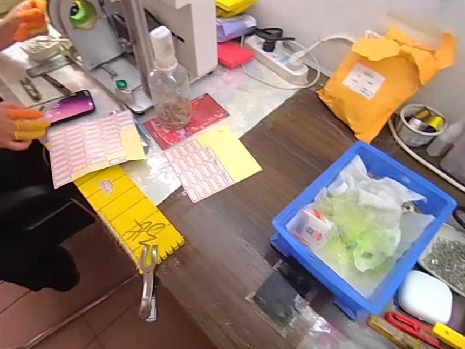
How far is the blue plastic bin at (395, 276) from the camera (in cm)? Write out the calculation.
Edge pixels: (425, 178), (336, 304)
True size: about 24.7 cm
Size in pixels = sqrt((425 - 336)^2 + (304 - 178)^2) = 154 px
Focal length: about 310 px
Distance from the camera = focal length * true size / size in pixels = 310 * 24.7 / 154 = 49.7 cm
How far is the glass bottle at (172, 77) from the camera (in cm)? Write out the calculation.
Edge pixels: (156, 27), (179, 129)
True size: about 20.2 cm
Size in pixels = sqrt((179 - 156)^2 + (129 - 27)^2) = 105 px
Distance from the camera = focal length * true size / size in pixels = 310 * 20.2 / 105 = 59.6 cm
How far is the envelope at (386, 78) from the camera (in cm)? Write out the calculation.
Edge pixels: (351, 130), (452, 35)
True size: about 27.0 cm
Size in pixels = sqrt((452 - 351)^2 + (130 - 35)^2) = 139 px
Distance from the camera = focal length * true size / size in pixels = 310 * 27.0 / 139 = 60.2 cm
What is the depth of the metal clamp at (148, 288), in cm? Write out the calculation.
Edge pixels: (148, 245), (147, 320)
True size: about 11.7 cm
Size in pixels = sqrt((148 - 147)^2 + (320 - 245)^2) = 75 px
Distance from the camera = focal length * true size / size in pixels = 310 * 11.7 / 75 = 48.4 cm
